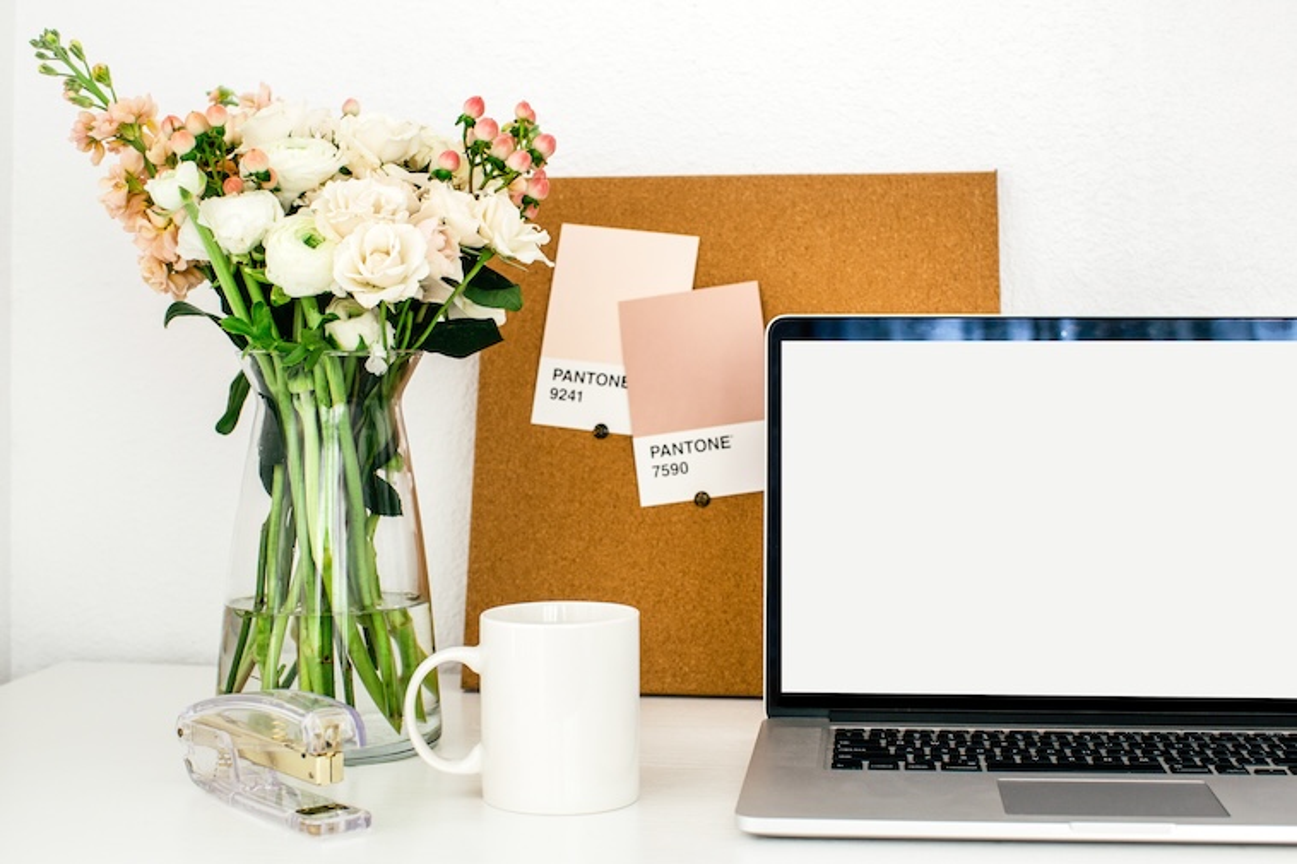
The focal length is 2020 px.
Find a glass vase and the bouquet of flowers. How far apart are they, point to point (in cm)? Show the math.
Glass vase: pixel (331, 544), depth ~ 115.9 cm
Bouquet of flowers: pixel (319, 322), depth ~ 113.0 cm
Gap across the image ~ 12.6 cm
Depth gap = 115.9 - 113.0 = 2.9 cm
Total distance = sqrt(gap across the image**2 + depth gap**2) = sqrt(12.6**2 + 2.9**2) = 12.9 cm
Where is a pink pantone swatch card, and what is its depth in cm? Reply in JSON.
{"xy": [697, 392], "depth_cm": 134.1}
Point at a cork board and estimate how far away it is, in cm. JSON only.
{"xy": [592, 481], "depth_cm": 135.8}
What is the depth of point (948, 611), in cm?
118.3
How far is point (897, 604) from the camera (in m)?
1.186
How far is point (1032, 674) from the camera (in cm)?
117.3
